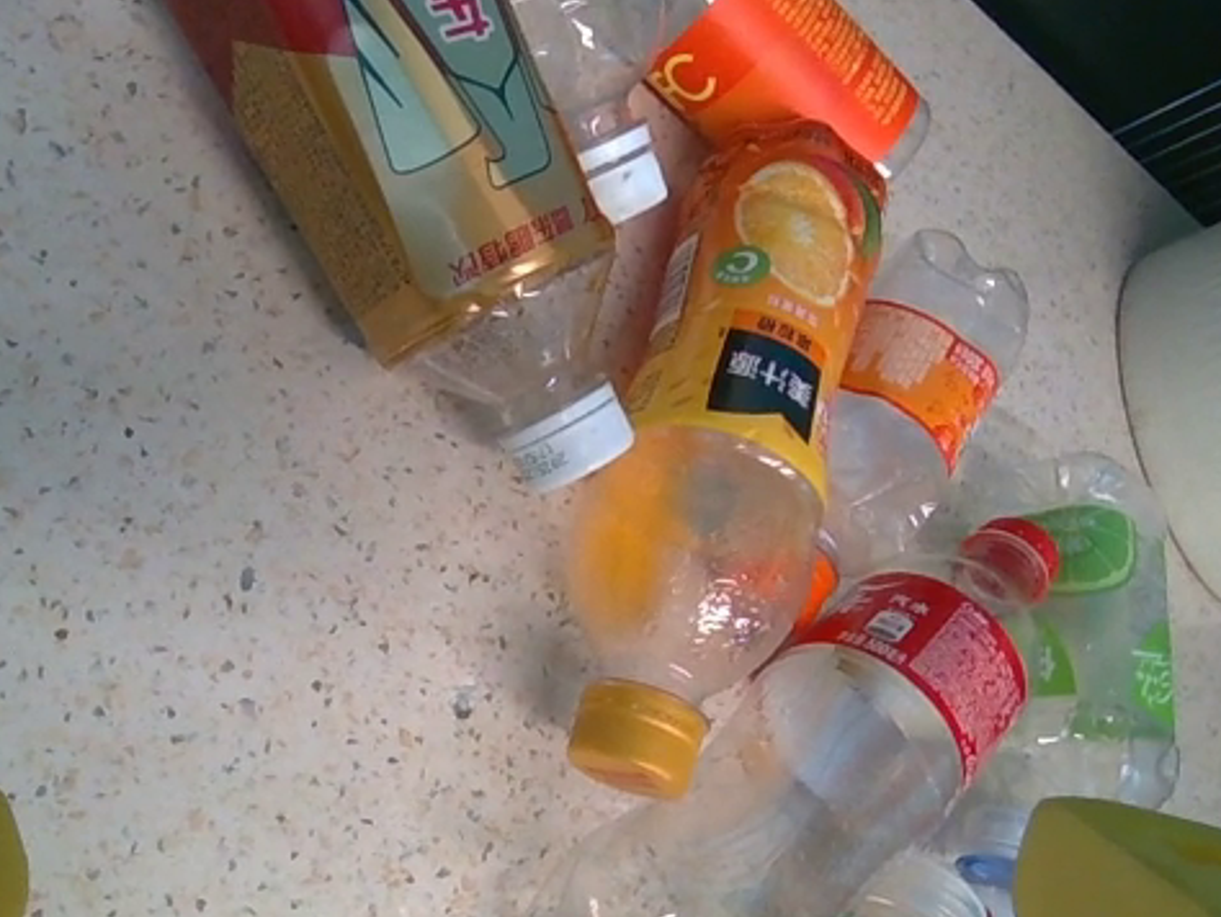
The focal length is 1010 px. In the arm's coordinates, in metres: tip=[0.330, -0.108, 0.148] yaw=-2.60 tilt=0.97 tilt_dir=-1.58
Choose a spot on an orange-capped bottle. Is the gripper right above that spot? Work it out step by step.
Orange-capped bottle: at (709, 454)
Where the gripper would land: (105, 813)
Error right in the image ≈ 0.117 m
Error up in the image ≈ 0.085 m
Image right, in the arm's axes = (cos(yaw), sin(yaw)) = (cos(-2.60), sin(-2.60)) = (-0.857, -0.516)
Image up, in the arm's axes = (-sin(yaw), cos(yaw)) = (0.516, -0.857)
Move = error right × image right + error up × image up = 0.117 × (-0.857, -0.516) + 0.085 × (0.516, -0.857) = (-0.056, -0.133) m
Goal = tip + move = (0.330, -0.108) + (-0.056, -0.133) = (0.274, -0.241) m
Length of the move = √((-0.056)² + (-0.133)²) = 0.144 m
Lined up (within 0.02 m)? 0.144 ≥ 0.02, so no
